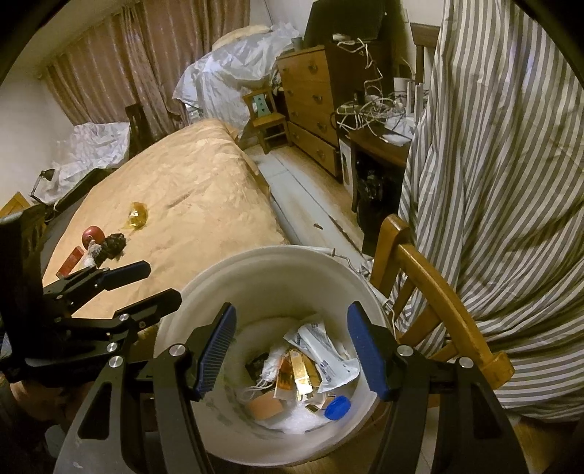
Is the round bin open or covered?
The round bin is open.

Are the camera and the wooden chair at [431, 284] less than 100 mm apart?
No.

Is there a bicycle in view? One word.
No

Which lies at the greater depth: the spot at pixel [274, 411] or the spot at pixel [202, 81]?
The spot at pixel [202, 81] is further.

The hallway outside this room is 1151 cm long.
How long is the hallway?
The hallway is 1151 cm long.

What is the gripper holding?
Nothing

